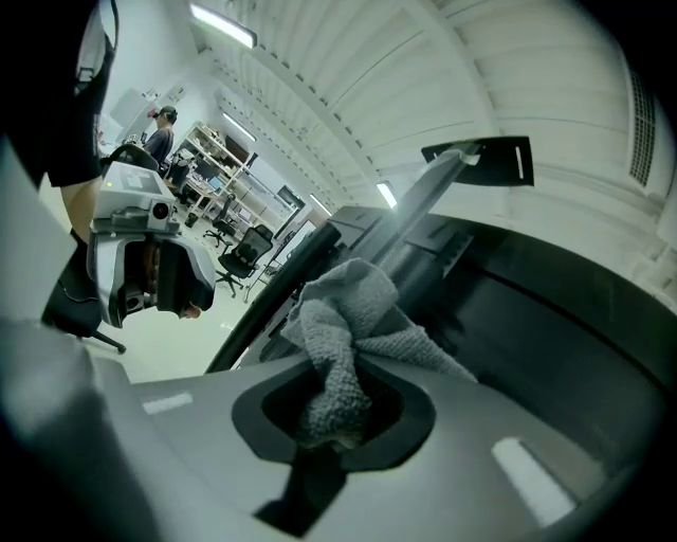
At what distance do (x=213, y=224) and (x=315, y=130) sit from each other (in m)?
3.012

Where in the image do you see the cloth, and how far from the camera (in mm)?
[355,319], 103 mm

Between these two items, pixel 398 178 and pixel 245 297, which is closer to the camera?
pixel 398 178

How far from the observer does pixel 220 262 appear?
200.9 cm

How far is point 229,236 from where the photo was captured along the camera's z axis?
353.4 cm

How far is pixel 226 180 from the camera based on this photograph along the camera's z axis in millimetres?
3524

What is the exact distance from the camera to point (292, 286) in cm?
29.8

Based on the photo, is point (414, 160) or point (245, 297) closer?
point (414, 160)

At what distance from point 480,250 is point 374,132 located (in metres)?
2.116

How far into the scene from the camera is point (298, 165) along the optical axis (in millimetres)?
4161

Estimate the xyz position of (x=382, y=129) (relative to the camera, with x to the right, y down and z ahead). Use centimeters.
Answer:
(49.2, -160.4, 142.9)

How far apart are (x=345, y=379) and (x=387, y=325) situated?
44mm

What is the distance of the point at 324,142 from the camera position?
2.372m

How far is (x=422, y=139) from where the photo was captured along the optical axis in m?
1.197

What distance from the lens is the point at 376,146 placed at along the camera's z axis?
5.702 feet

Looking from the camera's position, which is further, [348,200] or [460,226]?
[348,200]

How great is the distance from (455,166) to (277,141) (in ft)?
16.689

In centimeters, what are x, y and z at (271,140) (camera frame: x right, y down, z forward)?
(-196.9, -381.0, 367.9)
